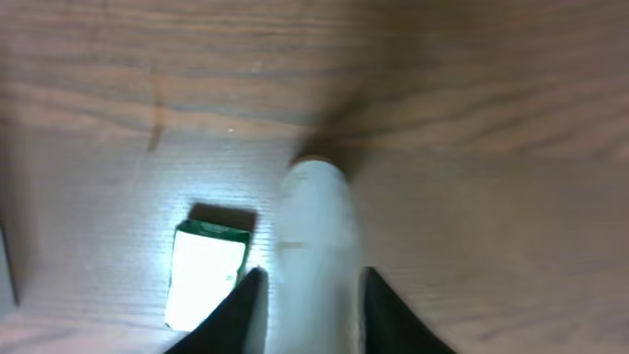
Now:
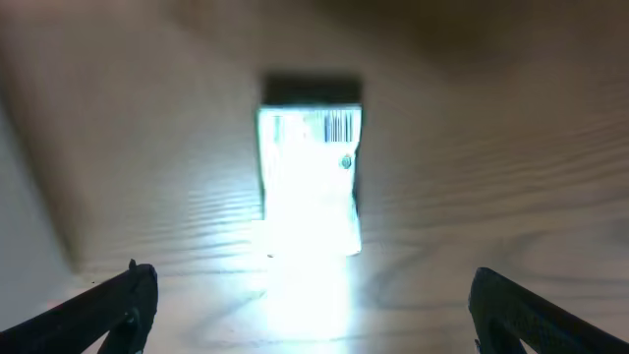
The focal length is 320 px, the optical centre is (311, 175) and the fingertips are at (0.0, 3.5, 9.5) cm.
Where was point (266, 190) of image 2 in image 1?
[171, 281]
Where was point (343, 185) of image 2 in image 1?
[225, 290]
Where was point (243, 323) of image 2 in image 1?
out of view
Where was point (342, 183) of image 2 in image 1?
[224, 289]
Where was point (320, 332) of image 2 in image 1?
out of view
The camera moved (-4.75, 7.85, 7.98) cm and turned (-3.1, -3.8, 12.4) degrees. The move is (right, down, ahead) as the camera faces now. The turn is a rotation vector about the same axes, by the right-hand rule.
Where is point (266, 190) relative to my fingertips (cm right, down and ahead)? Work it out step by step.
Same point in image 1: (171, 281)
Lens distortion: small
Corrected for the turn = (171, 281) rotated by (3.1, 3.8, -12.4) degrees = (221, 284)
Shift in y = 284 - 190 = 94 px
Pixels from centre = 284 - 175 = 109 px
Depth = (focal length * move down - pixels from centre * move ahead) / shift = (320 * 7.85 - 109 * 7.98) / 94 = (2512 - 869.82) / 94 = 1642.18 / 94 = 17.5 cm
Right of the camera = (x - centre x) * depth / focal length = (266 - 311) * 17.5 / 320 = -2.5 cm
Down from the camera = (y - centre y) * depth / focal length = (190 - 175) * 17.5 / 320 = 0.8 cm
From the fingertips = (right, down, depth) - fingertips = (-2.5, 0.8, 17.5) - (0.0, 3.5, 9.5) = (-2.5, -2.7, 8.0) cm
Would closing now pinch that exact spot? no
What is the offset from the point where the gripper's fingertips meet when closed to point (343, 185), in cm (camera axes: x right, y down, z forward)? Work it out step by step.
Same point in image 1: (225, 290)
Lens distortion: small
Corrected for the turn = (225, 290) rotated by (3.1, 3.8, -12.4) degrees = (272, 283)
Shift in y = 283 - 185 = 98 px
Pixels from centre = 283 - 175 = 108 px
Depth = (focal length * move down - pixels from centre * move ahead) / shift = (320 * 7.85 - 108 * 7.98) / 98 = (2512 - 861.84) / 98 = 1650.16 / 98 = 16.8 cm
Right of the camera = (x - centre x) * depth / focal length = (343 - 311) * 16.8 / 320 = 1.7 cm
Down from the camera = (y - centre y) * depth / focal length = (185 - 175) * 16.8 / 320 = 0.5 cm
From the fingertips = (right, down, depth) - fingertips = (1.7, 0.5, 16.8) - (0.0, 3.5, 9.5) = (1.7, -3.0, 7.3) cm
Would closing now pinch that exact spot? no
